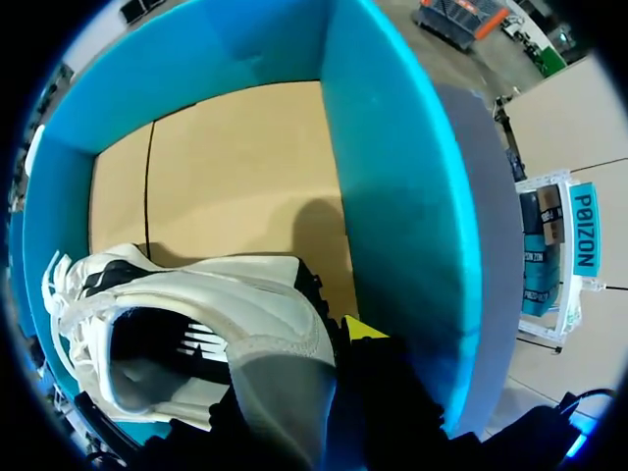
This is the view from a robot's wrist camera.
distance from camera to the shoebox located at 245,167? In centimeters, please.
=> 17.4
Which is closer to where the photo was taken from, the spot at 160,248 or the spot at 374,213?
=> spot at 374,213
Find the distance between the shoebox located at 245,167 and the spot at 186,185. In centimeters, please.
=> 6.5
